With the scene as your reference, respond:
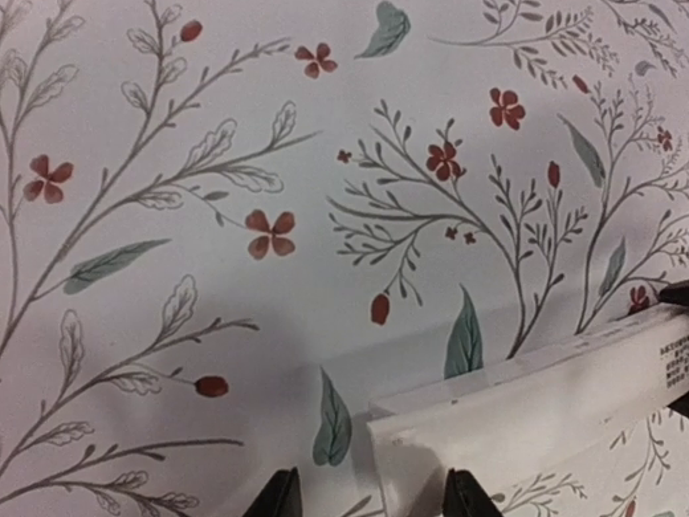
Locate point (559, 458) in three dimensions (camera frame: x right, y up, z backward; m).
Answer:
(0.058, -0.055, -0.105)

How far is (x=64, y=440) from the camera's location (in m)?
0.09

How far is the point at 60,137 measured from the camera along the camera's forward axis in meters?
0.10

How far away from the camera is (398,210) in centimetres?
12.8

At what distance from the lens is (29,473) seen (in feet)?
0.29

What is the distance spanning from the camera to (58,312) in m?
0.10

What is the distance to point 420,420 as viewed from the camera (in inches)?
3.88

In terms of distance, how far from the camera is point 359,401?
11.8 centimetres

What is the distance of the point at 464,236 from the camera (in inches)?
5.27

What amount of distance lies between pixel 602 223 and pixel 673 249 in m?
0.06

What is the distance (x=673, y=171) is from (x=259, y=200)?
0.635 ft

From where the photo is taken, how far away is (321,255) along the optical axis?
0.12 m

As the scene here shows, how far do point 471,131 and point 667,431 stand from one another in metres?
0.16

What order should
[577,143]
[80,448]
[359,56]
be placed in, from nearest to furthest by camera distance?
[80,448]
[359,56]
[577,143]

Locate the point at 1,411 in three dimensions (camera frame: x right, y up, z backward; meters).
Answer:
(-0.089, -0.039, -0.089)

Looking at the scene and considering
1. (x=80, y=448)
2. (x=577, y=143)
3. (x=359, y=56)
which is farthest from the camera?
(x=577, y=143)

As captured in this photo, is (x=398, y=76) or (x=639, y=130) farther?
(x=639, y=130)

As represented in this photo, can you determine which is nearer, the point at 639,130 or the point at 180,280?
the point at 180,280

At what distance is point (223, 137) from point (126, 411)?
75 millimetres

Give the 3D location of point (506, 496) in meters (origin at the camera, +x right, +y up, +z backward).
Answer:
(0.053, -0.079, -0.129)

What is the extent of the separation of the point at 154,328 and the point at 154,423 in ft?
0.08

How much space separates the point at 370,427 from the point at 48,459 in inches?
3.30

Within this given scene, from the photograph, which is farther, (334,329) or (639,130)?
(639,130)
